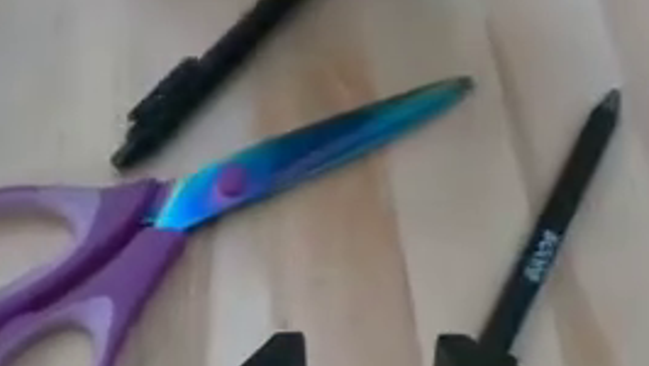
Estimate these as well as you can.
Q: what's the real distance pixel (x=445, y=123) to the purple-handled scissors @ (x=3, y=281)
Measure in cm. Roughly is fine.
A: Straight line: 15 cm.
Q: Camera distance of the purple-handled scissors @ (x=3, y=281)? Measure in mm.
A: Roughly 224 mm.
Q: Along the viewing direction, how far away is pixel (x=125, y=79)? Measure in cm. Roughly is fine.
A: The camera is 26 cm from pixel (x=125, y=79).
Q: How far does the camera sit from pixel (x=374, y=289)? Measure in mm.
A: Depth: 240 mm.
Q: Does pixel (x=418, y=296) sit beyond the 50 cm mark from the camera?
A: no
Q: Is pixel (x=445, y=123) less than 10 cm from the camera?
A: no
